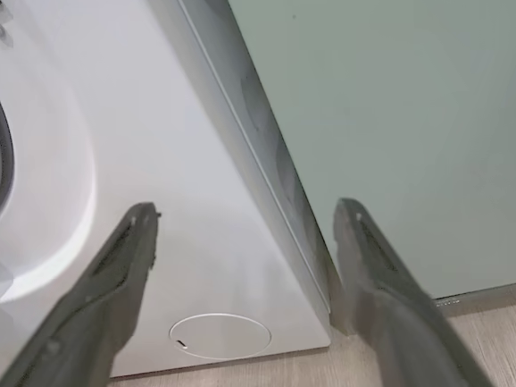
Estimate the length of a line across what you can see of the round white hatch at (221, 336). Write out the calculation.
Actual span ≈ 11.4 cm
Opposite edges: (169, 336), (271, 336)
Span in pixels = 271 - 169 = 102 px
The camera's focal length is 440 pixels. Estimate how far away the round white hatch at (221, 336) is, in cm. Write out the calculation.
Distance from the camera = focal length × actual span / span in pixels = 440 × 11.4 / 102 = 49.2 cm
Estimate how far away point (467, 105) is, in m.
0.283
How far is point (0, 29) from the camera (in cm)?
26.6
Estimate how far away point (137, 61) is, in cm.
25.9
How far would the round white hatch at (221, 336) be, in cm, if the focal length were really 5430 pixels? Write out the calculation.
Distance from the camera = focal length × actual span / span in pixels = 5430 × 11.4 / 102 = 606.9 cm
